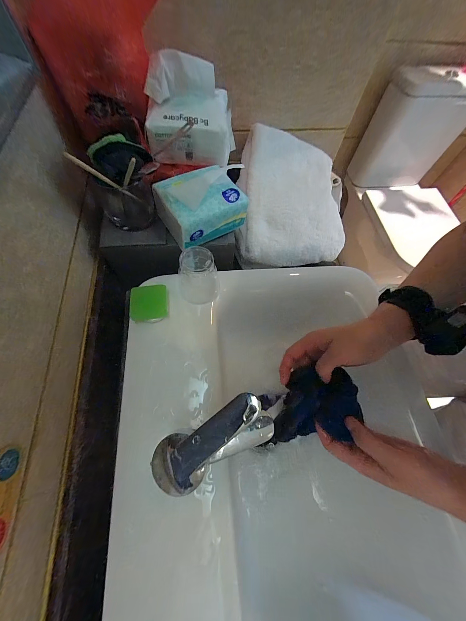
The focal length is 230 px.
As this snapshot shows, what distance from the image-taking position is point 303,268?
431 mm

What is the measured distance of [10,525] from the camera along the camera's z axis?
19.4 centimetres

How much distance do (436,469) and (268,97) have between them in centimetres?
62.8

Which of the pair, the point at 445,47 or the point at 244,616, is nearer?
the point at 244,616

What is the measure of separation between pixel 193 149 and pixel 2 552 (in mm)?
505

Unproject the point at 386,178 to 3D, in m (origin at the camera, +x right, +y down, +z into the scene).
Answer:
(0.833, -0.716, 1.226)

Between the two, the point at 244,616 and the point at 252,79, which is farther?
the point at 252,79

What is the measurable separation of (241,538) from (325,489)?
0.148 m

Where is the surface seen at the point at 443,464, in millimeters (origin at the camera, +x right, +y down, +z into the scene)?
(212, 156, 228)

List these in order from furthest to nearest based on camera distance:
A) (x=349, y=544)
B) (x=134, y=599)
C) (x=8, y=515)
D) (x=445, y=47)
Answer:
(x=445, y=47)
(x=349, y=544)
(x=134, y=599)
(x=8, y=515)

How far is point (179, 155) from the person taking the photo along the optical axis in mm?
372

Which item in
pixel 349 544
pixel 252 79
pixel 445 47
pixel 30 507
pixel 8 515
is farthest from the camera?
pixel 445 47

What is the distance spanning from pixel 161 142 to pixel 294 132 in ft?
1.003

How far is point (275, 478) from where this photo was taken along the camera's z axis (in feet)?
1.239

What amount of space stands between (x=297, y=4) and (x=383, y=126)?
99.1cm

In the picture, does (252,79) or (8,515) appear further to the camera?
(252,79)

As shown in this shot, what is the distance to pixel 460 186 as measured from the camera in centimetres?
121.9

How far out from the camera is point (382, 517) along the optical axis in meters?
0.328

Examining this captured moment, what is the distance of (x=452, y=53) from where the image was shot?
2.772 ft

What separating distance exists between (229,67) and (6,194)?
1.323ft

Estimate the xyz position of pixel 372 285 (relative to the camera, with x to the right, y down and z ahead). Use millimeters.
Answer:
(261, -48, 423)

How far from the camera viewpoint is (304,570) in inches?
11.80

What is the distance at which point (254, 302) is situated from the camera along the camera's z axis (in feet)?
1.426
